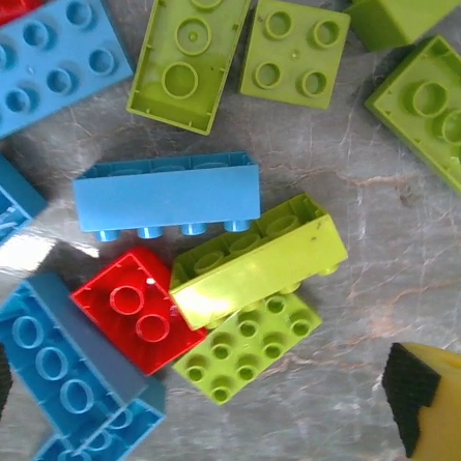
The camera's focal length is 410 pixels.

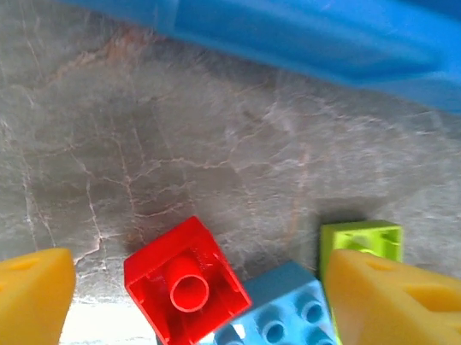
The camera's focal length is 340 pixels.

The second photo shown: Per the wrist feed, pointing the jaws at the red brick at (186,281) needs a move down.
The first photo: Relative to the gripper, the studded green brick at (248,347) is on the right.
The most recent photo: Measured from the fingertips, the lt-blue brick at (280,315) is 0.05 m away.
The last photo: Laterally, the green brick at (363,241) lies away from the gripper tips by 0.07 m to the right.
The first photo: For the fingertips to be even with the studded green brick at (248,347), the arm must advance 0.07 m.
